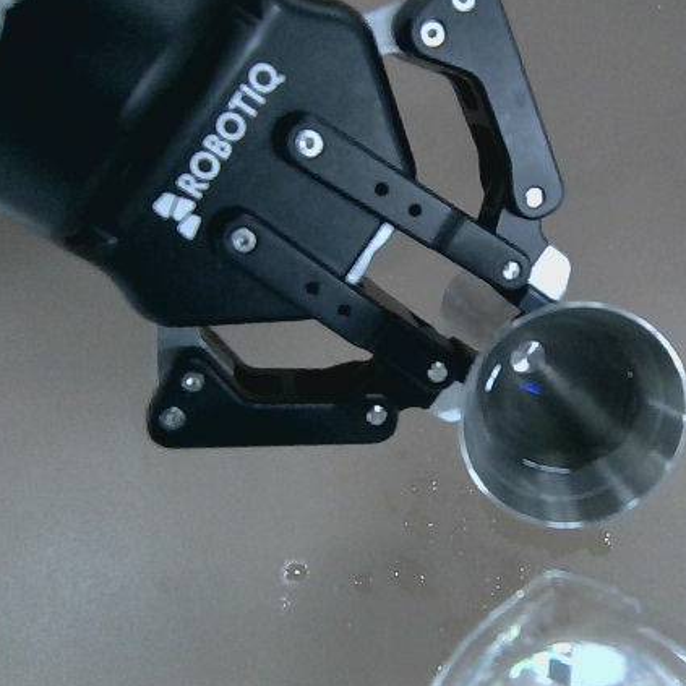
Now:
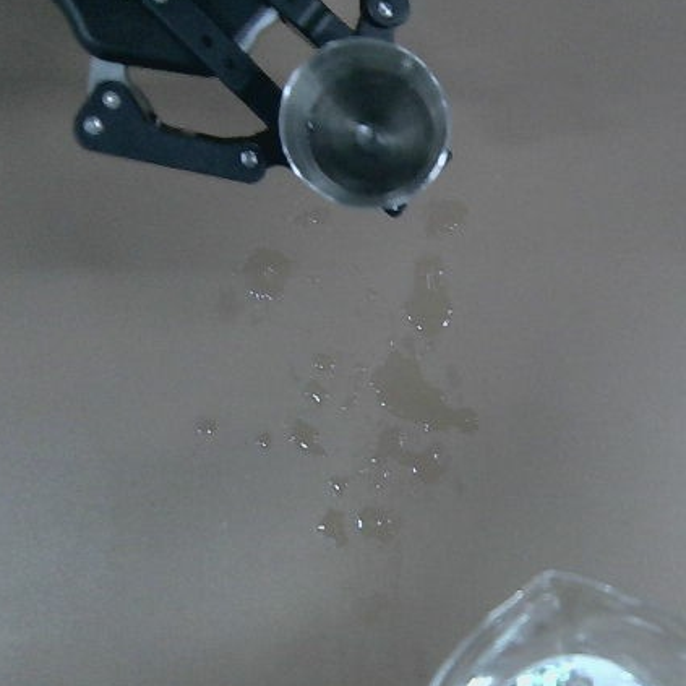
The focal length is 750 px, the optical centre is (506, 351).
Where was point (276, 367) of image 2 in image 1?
[369, 499]
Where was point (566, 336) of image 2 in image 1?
out of view
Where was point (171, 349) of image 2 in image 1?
[247, 490]
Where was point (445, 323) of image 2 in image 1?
hidden
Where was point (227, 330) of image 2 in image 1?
[309, 462]
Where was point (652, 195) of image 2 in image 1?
out of view
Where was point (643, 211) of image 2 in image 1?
out of view
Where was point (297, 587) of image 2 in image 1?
out of view
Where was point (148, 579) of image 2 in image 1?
out of view
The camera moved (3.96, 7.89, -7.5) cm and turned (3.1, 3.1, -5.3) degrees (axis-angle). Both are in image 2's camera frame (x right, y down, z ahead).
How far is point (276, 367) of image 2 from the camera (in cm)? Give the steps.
Match in image 1: (369, 499)
Lens distortion: small
With the camera's turn undone = (369, 499) rotated by (-3.1, -3.1, 5.3) degrees = (309, 528)
Disparity in y = 528 - 367 = 161 px
Pixels from centre = 528 - 351 = 177 px
Depth = (focal length × move down - pixels from centre × move ahead) / disparity = (750 × 7.89 - 177 × (-7.5)) / 161 = (5917.5 - (-1327.5)) / 161 = 7245 / 161 = 45.0 cm
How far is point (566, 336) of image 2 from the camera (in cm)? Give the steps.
Match in image 1: out of view, so can't triangulate
Depth ≈ 45.5 cm
